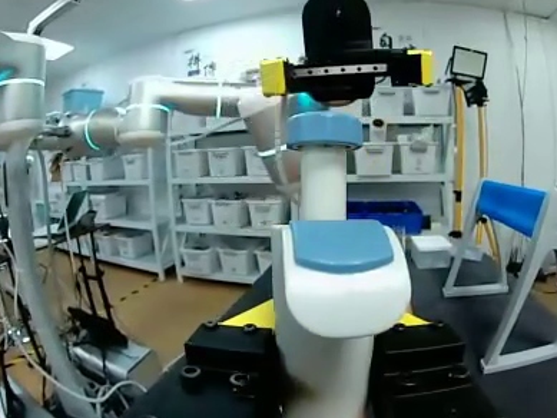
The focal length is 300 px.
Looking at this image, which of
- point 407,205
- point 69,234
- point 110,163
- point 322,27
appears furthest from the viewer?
point 110,163

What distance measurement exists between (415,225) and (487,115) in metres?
1.32

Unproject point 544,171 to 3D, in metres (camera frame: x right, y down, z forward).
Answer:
(2.490, -0.320, 2.017)

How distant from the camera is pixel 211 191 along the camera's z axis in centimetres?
301.0

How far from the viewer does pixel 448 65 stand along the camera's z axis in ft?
5.15

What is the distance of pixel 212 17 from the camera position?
2707 mm

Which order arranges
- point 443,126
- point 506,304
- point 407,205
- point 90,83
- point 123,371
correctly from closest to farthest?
point 506,304, point 123,371, point 443,126, point 407,205, point 90,83

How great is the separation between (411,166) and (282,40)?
1.75 meters

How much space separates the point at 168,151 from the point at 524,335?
2.71 metres

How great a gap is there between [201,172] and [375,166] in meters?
1.43

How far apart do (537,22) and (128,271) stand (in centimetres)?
509.0

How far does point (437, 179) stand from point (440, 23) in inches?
62.33

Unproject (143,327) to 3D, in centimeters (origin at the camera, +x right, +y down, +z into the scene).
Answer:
(-97.9, 83.7, 188.7)

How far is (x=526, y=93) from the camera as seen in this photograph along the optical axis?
197.0cm

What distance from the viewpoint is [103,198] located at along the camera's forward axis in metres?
2.92

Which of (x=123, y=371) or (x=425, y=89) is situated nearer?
(x=123, y=371)

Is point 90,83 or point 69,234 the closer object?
point 69,234

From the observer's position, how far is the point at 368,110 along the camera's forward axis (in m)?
2.14

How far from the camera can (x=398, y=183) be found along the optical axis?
251.2cm

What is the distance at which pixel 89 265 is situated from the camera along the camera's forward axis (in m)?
3.06

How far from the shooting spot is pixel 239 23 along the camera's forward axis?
2.73 meters

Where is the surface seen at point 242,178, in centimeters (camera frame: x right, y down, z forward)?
(-28.5, -24.0, 237.0)

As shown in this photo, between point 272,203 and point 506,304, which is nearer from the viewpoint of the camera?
point 506,304
